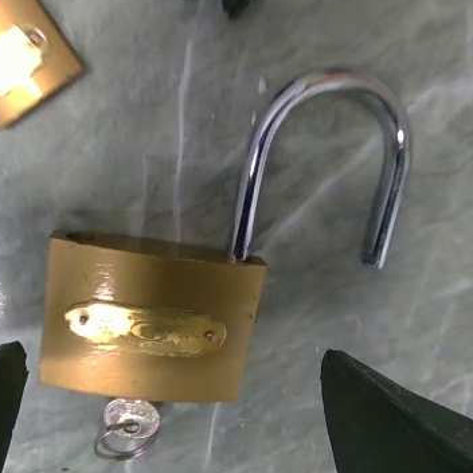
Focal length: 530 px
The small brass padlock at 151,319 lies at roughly sixteen centimetres from the camera.
